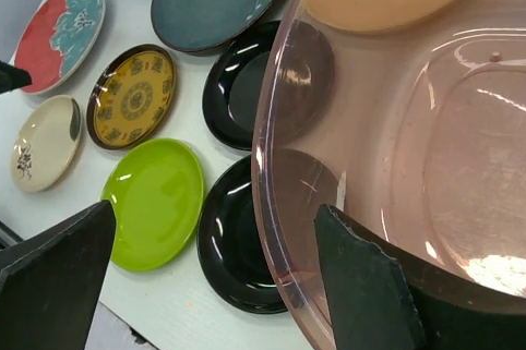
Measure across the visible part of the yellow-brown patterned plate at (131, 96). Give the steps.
True size ~ 15.1 cm
Edges: (97, 145), (165, 50)
Size in pixels = sqrt((165 - 97)**2 + (145 - 50)**2) = 117 px
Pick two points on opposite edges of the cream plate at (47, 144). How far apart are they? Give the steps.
True size ~ 15.2 cm
Edges: (26, 190), (67, 96)
Size in pixels = sqrt((67 - 26)**2 + (190 - 96)**2) = 103 px
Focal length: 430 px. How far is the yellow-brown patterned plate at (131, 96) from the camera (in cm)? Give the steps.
Distance from the camera = focal length * true size / size in pixels = 430 * 15.1 / 117 = 55.5 cm
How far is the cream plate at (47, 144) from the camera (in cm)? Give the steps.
Distance from the camera = focal length * true size / size in pixels = 430 * 15.2 / 103 = 63.5 cm
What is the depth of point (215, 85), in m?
0.47
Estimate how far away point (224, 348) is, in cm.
38.5
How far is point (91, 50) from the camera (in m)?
0.66
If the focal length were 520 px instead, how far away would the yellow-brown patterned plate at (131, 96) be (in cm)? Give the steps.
Distance from the camera = focal length * true size / size in pixels = 520 * 15.1 / 117 = 67.1 cm
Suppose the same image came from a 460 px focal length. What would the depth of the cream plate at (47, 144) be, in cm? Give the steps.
Distance from the camera = focal length * true size / size in pixels = 460 * 15.2 / 103 = 67.9 cm
